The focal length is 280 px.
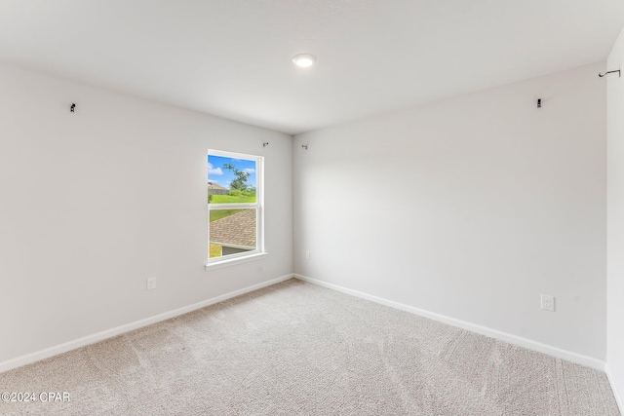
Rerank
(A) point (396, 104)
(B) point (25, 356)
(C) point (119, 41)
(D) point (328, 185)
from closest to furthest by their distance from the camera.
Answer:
(C) point (119, 41), (B) point (25, 356), (A) point (396, 104), (D) point (328, 185)

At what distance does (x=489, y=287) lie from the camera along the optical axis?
2584mm

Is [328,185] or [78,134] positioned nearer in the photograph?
[78,134]

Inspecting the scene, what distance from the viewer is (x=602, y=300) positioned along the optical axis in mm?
2068

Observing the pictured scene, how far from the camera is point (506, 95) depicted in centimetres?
245

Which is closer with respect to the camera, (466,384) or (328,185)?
(466,384)

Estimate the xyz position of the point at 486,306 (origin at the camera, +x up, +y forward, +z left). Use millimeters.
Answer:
(-917, 2607, -1620)

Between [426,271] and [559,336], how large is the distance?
44.2 inches

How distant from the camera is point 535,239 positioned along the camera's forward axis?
234 cm

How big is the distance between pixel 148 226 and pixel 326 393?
7.41 feet

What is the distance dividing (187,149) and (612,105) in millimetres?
3632

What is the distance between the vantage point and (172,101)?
2865mm

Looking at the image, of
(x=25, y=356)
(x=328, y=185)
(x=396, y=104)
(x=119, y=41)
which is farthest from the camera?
(x=328, y=185)

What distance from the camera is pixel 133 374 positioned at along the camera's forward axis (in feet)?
6.63

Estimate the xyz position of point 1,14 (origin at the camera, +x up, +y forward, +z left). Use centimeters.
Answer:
(105, 152, 168)

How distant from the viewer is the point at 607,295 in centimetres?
202

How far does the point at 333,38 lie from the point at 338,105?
1267 mm

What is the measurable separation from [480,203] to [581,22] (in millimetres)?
1434

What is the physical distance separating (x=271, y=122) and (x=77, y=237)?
236 centimetres

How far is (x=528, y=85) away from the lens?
2342mm

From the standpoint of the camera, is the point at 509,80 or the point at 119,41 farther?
the point at 509,80

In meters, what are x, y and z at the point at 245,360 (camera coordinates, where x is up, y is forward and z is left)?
(-1.20, 2.20, 0.52)

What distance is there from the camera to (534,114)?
7.61ft
